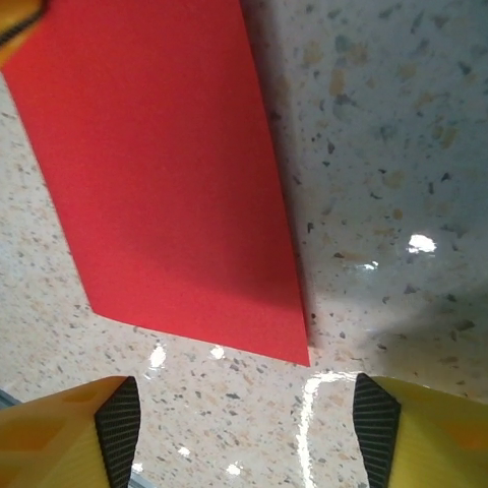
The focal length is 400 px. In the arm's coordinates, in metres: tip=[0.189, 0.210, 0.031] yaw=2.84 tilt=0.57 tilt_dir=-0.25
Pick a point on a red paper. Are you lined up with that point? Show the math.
Red paper: at (136, 92)
Going straight down, the gripper lands at: (290, 341)
Offset right in the picture: about -0.045 m
Offset up in the picture: about 0.063 m
Picture right, in the arm's axes = (cos(yaw), sin(yaw)) = (cos(2.84), sin(2.84)) = (-0.955, 0.297)
Picture up, in the arm's axes = (-sin(yaw), cos(yaw)) = (-0.297, -0.955)
Move = offset right * picture right + offset up * picture up = -0.045 * (-0.955, 0.297) + 0.063 * (-0.297, -0.955) = (0.024, -0.074) m
New position = tip + move = (0.189, 0.210) + (0.024, -0.074) = (0.213, 0.136) m
Length of the move = sqrt(0.024^2 + (-0.074)^2) = 0.078 m
Lined up (within 0.02 m)? 0.078 >= 0.02, so no
